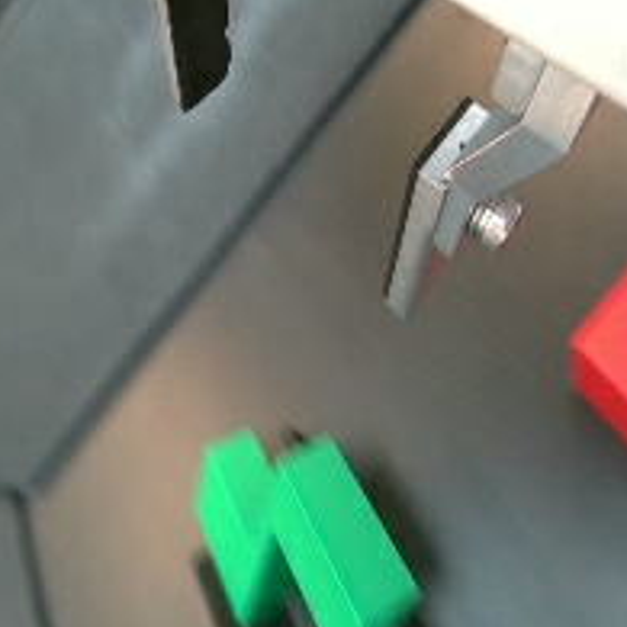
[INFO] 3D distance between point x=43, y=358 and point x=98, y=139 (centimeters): 13.9
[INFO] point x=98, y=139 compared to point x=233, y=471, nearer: point x=233, y=471
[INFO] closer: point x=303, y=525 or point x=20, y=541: point x=303, y=525
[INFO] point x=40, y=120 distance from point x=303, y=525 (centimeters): 30.2
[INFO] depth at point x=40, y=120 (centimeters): 35.4
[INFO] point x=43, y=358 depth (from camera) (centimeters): 38.5
